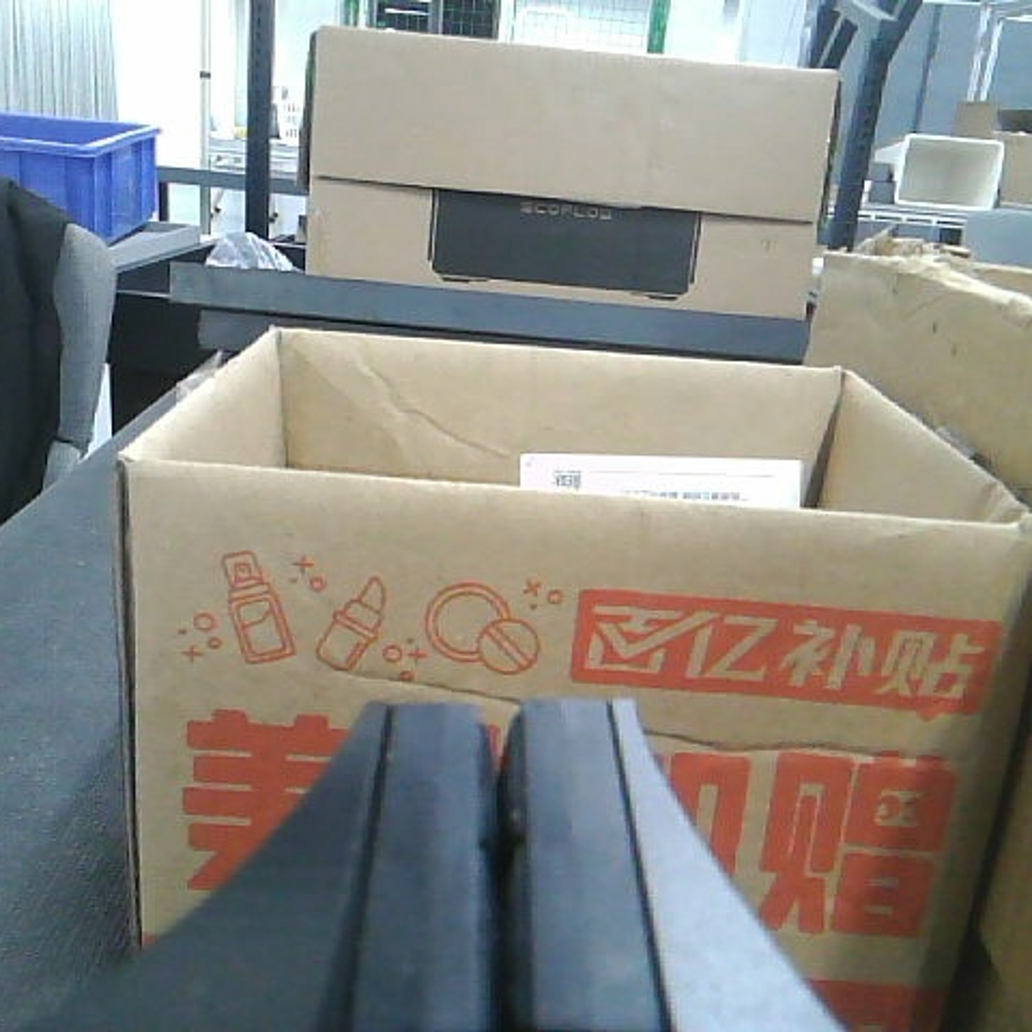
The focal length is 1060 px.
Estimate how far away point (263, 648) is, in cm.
23.9
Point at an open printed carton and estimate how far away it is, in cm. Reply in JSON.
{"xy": [568, 669], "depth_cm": 23.8}
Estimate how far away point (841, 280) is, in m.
0.41
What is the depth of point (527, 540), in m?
0.23
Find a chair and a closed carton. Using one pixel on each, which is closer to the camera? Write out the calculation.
Chair: at (80, 340), depth ≈ 117.2 cm
Closed carton: at (568, 181), depth ≈ 88.0 cm
Comparison: 88.0 < 117.2
Answer: closed carton
